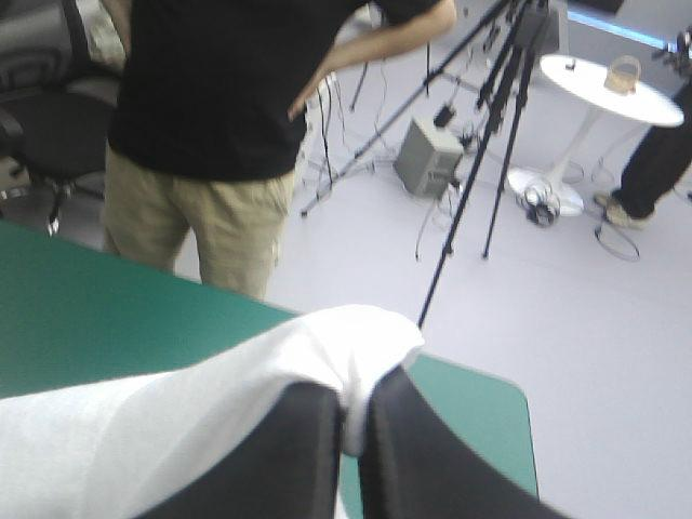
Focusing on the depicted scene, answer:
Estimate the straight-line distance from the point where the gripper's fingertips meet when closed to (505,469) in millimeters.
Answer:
671

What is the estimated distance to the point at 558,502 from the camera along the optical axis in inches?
59.04

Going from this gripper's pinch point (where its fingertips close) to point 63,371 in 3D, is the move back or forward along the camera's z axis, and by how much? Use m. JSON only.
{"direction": "forward", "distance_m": 0.523}

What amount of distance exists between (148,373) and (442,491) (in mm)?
677

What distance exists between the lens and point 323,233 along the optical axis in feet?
7.40

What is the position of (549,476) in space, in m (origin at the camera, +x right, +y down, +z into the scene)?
(0.593, 0.700, 1.560)

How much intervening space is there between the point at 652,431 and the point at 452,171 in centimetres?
131.5

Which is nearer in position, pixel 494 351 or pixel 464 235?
pixel 494 351

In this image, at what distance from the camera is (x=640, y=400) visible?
1.90m

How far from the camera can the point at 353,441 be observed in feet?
0.32

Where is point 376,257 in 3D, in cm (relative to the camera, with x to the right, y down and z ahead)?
(13.2, 9.7, 220.8)

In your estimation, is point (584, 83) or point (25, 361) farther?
point (584, 83)

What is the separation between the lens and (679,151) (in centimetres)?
264.7

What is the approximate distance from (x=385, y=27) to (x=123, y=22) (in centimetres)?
42.3

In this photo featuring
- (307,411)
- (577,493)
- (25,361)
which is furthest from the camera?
(577,493)

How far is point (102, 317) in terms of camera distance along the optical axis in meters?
0.72

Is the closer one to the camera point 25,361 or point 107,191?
point 25,361

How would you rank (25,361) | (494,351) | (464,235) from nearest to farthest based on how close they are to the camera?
(25,361) < (494,351) < (464,235)

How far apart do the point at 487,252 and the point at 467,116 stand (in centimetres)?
97.3

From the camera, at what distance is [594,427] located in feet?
5.74

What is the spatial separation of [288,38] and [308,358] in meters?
0.75

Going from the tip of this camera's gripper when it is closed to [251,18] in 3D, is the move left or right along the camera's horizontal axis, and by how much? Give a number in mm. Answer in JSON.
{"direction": "left", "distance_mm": 133}

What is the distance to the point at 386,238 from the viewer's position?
7.666 feet

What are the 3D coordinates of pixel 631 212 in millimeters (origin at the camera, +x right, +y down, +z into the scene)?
(1527, -117, 2867)

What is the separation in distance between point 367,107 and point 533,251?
1.34 metres

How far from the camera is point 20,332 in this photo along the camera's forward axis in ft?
2.20

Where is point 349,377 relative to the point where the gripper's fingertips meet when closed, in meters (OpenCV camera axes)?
(0.000, -0.006, -0.024)
